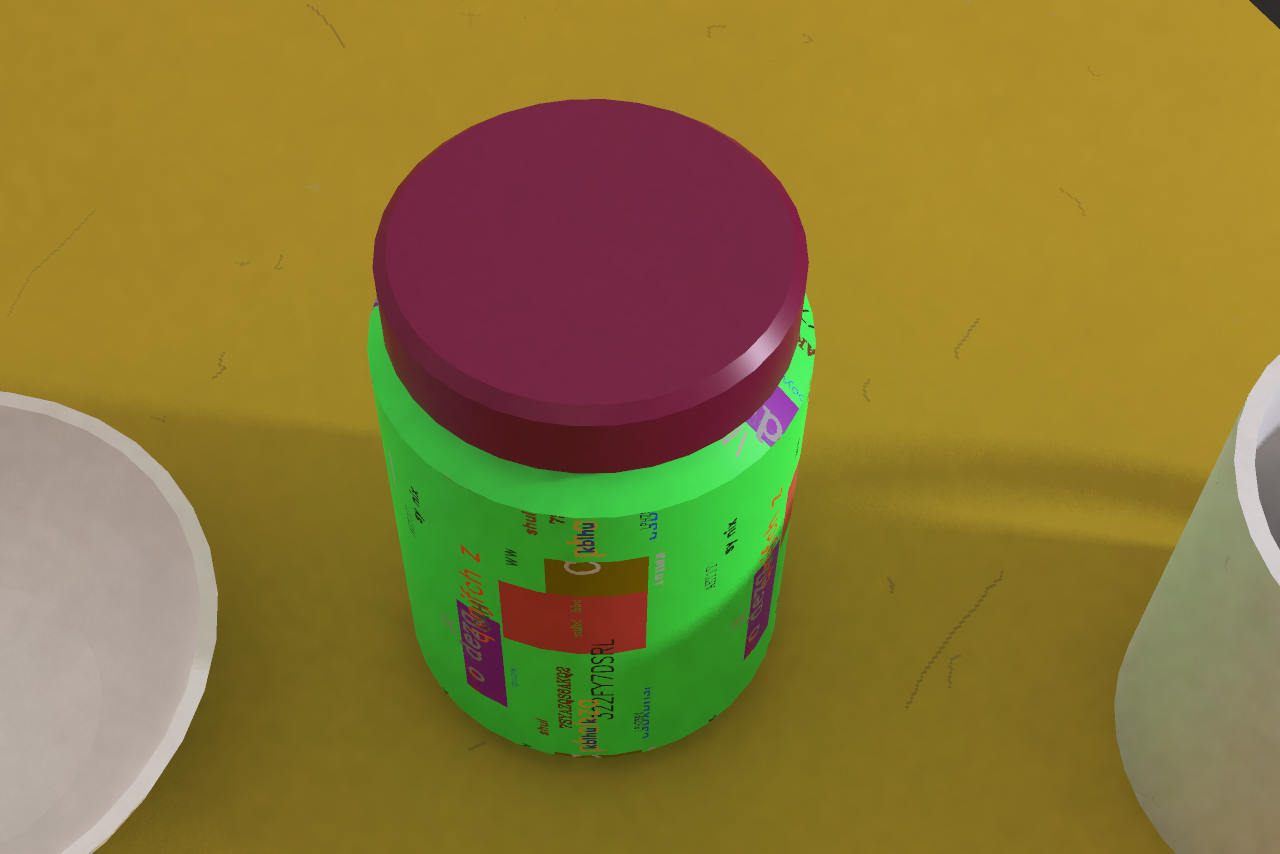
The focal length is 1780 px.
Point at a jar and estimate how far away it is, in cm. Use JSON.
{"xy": [592, 417], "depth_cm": 23.6}
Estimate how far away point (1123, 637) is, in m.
0.333
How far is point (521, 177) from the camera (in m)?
0.260
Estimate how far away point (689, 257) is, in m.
0.251
